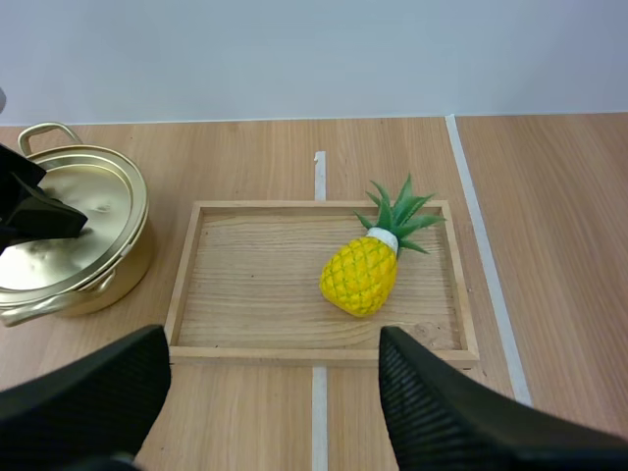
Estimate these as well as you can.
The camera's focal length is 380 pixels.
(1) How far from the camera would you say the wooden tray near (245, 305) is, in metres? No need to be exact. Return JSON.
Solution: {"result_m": 0.35}
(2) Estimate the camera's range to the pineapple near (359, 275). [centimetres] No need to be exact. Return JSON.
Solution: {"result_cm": 30}
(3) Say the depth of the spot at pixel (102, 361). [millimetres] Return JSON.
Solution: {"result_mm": 86}
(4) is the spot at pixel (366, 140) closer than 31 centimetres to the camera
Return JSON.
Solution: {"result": false}
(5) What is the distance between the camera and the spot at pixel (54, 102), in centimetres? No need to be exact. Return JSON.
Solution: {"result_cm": 47}
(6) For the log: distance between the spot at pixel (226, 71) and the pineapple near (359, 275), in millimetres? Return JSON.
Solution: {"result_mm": 289}
